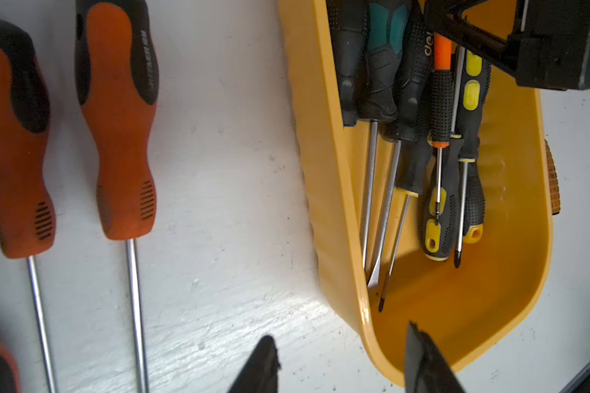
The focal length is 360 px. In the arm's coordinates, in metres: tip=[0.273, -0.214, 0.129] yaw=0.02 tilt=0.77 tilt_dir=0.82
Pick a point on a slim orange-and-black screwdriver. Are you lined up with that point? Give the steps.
Slim orange-and-black screwdriver: at (442, 76)
Spot straight below the gripper: (220, 257)
Offset right in the picture ≈ 0.127 m
Offset up in the picture ≈ 0.099 m
Picture right, in the arm's axes = (cos(yaw), sin(yaw)) = (cos(0.02), sin(0.02)) = (1.000, 0.020)
Picture up, in the arm's axes = (-sin(yaw), cos(yaw)) = (-0.020, 1.000)
Move = offset right × picture right + offset up × picture up = 0.127 × (1.000, 0.020) + 0.099 × (-0.020, 1.000) = (0.125, 0.102) m
Target = tip + move = (0.273, -0.214) + (0.125, 0.102) = (0.398, -0.112) m
Distance to move = √(0.125² + 0.102²) = 0.161 m
Lined up (within 0.02 m)? 0.161 ≥ 0.02, so no
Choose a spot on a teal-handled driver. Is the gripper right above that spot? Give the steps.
Teal-handled driver: at (387, 14)
Spot straight below the gripper: (220, 257)
Offset right in the picture ≈ 0.085 m
Offset up in the picture ≈ 0.129 m
Picture right, in the arm's axes = (cos(yaw), sin(yaw)) = (cos(0.02), sin(0.02)) = (1.000, 0.020)
Picture up, in the arm's axes = (-sin(yaw), cos(yaw)) = (-0.020, 1.000)
Move = offset right × picture right + offset up × picture up = 0.085 × (1.000, 0.020) + 0.129 × (-0.020, 1.000) = (0.082, 0.131) m
Target = tip + move = (0.273, -0.214) + (0.082, 0.131) = (0.355, -0.083) m
Distance to move = √(0.082² + 0.131²) = 0.155 m
Lined up (within 0.02 m)? 0.155 ≥ 0.02, so no
